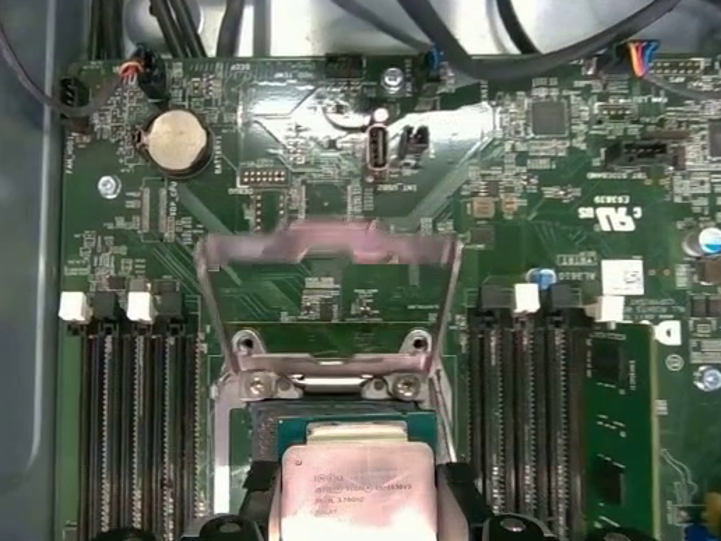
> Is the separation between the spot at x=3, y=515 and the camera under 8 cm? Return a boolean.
false
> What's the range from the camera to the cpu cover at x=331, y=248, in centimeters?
roughly 18.1 cm
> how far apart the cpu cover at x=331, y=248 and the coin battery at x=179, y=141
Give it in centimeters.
roughly 6.0 cm
